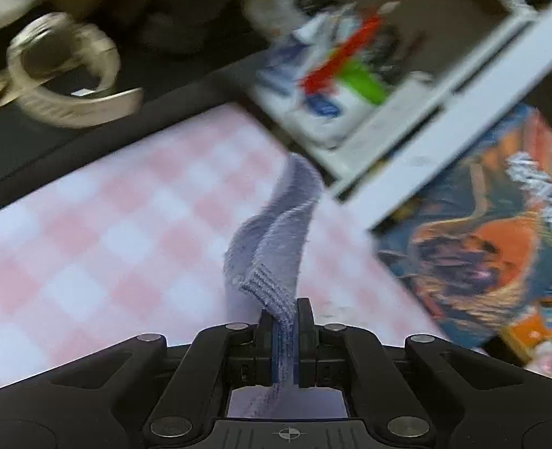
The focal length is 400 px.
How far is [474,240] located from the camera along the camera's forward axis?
0.390 metres

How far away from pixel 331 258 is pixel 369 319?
0.218ft

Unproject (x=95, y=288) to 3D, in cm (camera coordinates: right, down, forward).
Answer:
(-9.8, 3.5, 20.4)

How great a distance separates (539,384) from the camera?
0.211 feet

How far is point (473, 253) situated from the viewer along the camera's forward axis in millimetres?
392

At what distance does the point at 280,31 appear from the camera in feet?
1.740

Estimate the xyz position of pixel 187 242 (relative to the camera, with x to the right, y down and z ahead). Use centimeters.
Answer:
(-6.0, 1.2, 27.1)

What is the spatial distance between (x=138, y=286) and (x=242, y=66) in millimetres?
264

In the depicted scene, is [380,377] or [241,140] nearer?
[380,377]

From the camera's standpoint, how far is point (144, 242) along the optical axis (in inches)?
9.69

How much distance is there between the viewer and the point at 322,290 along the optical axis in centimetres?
33.5

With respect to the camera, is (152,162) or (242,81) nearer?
(152,162)

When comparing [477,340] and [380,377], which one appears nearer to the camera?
[380,377]

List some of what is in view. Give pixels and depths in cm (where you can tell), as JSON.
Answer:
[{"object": "white watch", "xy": [68, 81], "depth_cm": 23.1}, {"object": "purple sleeve cuff", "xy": [274, 249]}]

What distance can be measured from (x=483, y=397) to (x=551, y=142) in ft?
1.277

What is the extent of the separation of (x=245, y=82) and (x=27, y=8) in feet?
0.874

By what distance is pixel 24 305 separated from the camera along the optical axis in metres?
0.170

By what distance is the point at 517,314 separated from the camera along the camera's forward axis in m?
0.386
